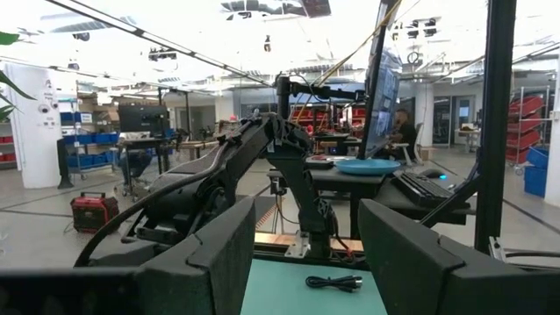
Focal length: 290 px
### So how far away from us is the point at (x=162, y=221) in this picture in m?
0.27

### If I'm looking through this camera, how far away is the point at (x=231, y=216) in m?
0.09

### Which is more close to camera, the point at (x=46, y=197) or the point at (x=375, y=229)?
point at (x=375, y=229)

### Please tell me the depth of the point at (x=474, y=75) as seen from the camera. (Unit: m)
5.10

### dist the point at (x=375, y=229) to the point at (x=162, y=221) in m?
0.23

